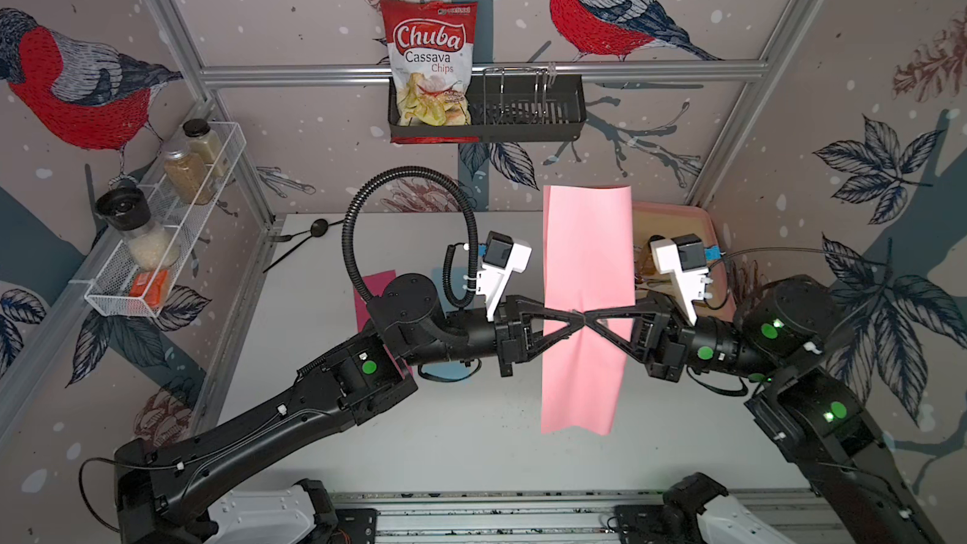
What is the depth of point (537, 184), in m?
1.232
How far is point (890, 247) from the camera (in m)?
0.704
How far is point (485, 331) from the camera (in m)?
0.489
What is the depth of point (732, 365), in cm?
46.9
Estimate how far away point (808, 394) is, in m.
0.436
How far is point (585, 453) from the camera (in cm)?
84.2
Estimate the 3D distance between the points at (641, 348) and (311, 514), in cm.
50.3
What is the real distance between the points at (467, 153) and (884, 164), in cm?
80.3
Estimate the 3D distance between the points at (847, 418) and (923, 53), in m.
0.585
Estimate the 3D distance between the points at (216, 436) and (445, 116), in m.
0.673
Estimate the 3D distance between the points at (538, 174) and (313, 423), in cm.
93.3
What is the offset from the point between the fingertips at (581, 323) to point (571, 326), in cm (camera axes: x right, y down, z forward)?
-1.2, 0.3, -0.1
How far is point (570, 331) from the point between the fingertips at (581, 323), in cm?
1.6
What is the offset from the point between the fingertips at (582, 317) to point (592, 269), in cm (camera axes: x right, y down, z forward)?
0.2, -5.7, -2.8
